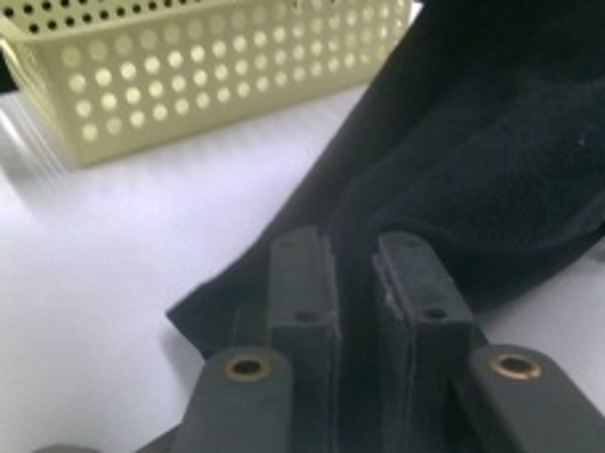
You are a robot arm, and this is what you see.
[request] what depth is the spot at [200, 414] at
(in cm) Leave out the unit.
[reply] 6.1
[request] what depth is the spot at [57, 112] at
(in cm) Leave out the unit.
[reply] 33.7
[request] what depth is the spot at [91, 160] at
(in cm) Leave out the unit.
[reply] 35.6
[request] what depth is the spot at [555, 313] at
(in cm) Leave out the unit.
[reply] 24.0
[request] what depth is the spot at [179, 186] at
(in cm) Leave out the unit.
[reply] 33.7
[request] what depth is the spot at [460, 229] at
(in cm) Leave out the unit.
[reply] 14.1
